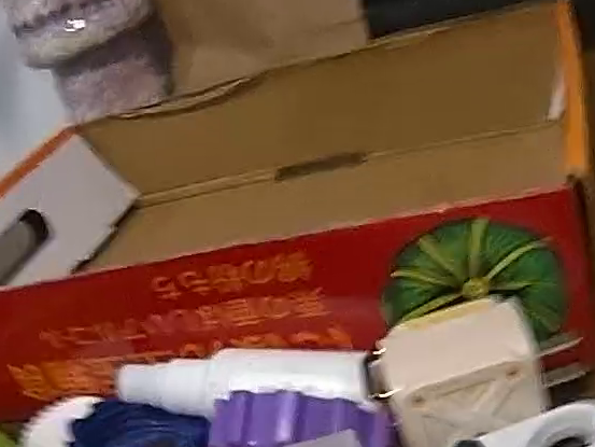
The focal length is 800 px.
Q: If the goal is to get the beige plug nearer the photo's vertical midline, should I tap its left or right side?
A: right
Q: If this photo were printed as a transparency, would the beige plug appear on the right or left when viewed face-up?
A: right
